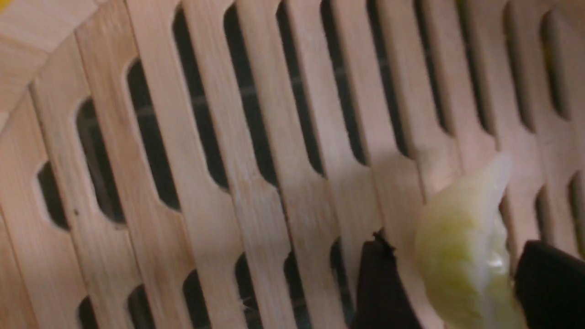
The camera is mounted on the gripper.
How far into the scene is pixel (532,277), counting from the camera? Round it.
Approximately 0.10 m

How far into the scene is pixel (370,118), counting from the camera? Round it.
Approximately 0.14 m

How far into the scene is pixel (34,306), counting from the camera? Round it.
Approximately 0.12 m

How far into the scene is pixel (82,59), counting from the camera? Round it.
Approximately 0.12 m

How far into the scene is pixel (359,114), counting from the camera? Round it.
Approximately 0.14 m

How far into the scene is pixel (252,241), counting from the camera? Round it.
Approximately 0.13 m

